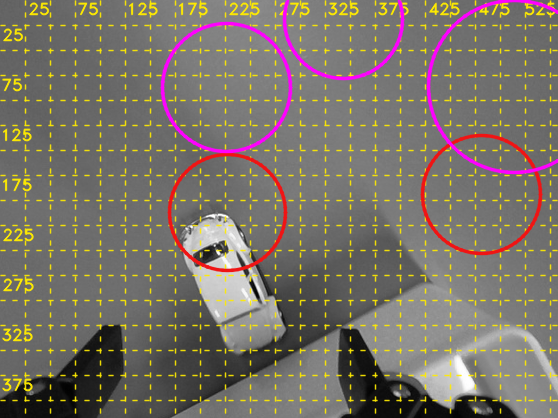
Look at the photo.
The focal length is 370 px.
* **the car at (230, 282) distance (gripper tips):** 0.097 m.
